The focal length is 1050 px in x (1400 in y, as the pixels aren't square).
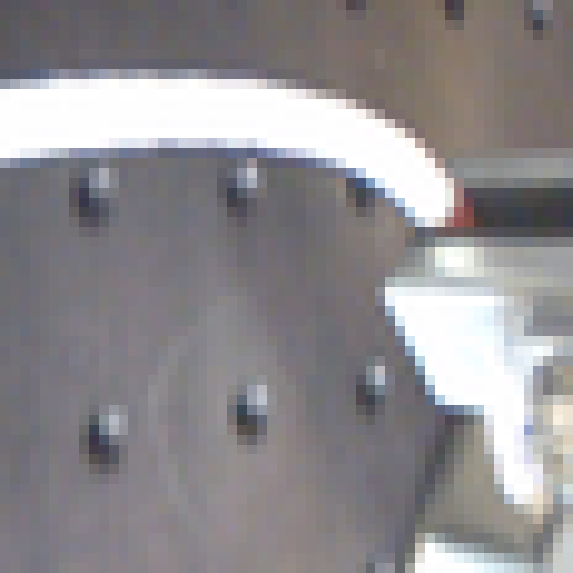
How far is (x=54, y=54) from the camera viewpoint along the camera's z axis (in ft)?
0.450

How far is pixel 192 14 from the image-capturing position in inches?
5.96

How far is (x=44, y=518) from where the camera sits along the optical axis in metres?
0.136

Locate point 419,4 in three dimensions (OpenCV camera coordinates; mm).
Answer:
(24, -37, 182)

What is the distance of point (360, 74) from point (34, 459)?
73 millimetres

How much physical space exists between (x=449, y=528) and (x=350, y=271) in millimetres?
38

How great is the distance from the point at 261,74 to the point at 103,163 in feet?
0.098

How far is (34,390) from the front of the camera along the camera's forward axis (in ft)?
0.444

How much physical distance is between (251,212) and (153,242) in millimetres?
18

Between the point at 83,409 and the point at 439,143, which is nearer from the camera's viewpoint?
the point at 83,409

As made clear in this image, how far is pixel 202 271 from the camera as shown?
152mm

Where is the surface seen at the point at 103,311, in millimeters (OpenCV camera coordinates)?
(-25, 3, 142)

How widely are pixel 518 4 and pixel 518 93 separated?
0.044 feet

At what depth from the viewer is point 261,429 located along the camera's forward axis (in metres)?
0.160

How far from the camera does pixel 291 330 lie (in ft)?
0.534

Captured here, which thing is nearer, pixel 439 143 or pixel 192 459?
pixel 192 459

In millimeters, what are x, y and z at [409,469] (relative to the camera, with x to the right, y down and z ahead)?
(21, 24, 180)

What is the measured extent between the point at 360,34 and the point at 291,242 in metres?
0.030

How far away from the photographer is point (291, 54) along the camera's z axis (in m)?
0.163

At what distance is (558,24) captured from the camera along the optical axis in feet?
0.683
